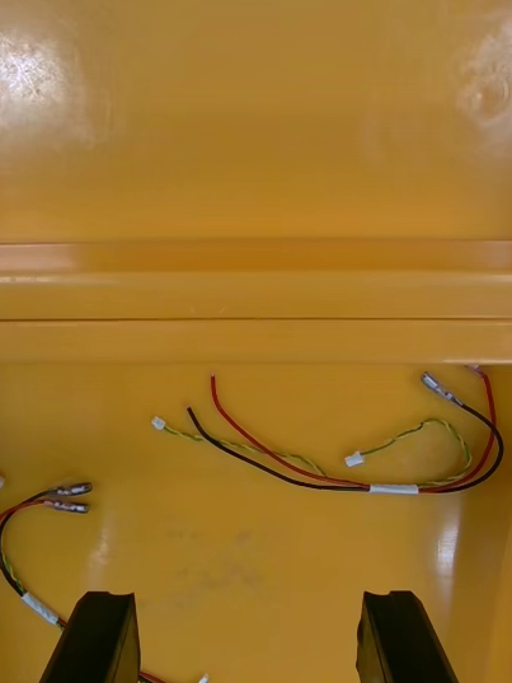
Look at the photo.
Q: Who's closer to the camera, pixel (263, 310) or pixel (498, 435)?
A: It's pixel (263, 310).
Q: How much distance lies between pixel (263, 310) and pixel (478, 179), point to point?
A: Somewhere around 115 mm.
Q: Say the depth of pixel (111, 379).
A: Estimated at 234 mm.
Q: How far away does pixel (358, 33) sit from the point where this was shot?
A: I'd say 193 mm.
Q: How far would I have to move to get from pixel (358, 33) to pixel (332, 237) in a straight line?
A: Straight line: 75 mm.
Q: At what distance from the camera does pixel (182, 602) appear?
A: I'd estimate 268 mm.
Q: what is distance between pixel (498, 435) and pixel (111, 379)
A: 182 mm or so.
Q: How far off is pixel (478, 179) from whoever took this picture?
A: I'd say 207 mm.
